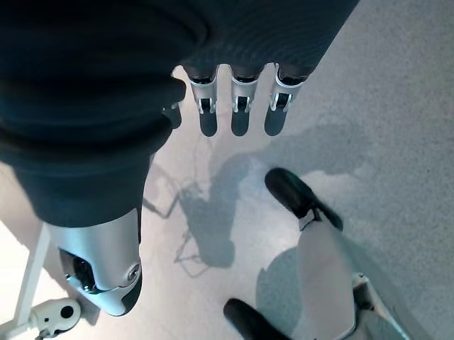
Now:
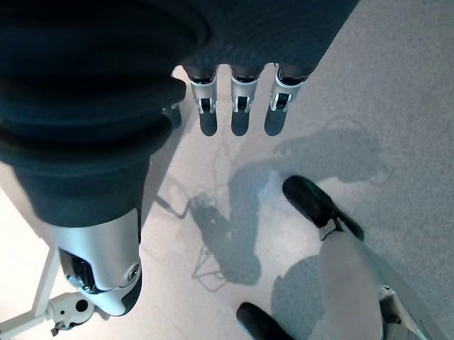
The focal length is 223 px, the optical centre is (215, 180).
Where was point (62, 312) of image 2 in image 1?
[46, 320]
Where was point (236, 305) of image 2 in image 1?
[223, 301]
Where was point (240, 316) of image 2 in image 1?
[228, 313]
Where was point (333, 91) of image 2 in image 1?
[309, 84]
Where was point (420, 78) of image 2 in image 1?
[392, 69]
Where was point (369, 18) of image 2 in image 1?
hidden
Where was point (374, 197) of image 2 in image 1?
[352, 187]
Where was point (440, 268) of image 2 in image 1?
[418, 253]
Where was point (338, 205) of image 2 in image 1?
[318, 196]
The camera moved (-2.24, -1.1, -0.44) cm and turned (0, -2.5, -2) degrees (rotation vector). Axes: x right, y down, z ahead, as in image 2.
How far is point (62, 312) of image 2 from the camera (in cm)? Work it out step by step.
In image 1: (46, 320)
Lens distortion: small
Corrected for the turn = (46, 320) rotated by (0, 2.5, 2) degrees = (56, 310)
Shift in x = 56 - 62 = -6 px, too small to triangulate
Estimated depth ≈ 83.7 cm
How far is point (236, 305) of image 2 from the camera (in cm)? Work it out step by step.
In image 1: (223, 301)
Lens distortion: small
Corrected for the turn = (223, 301) rotated by (0, 2.5, 2) degrees = (229, 302)
Shift in x = 229 - 236 = -7 px, too small to triangulate
Estimated depth ≈ 63.2 cm
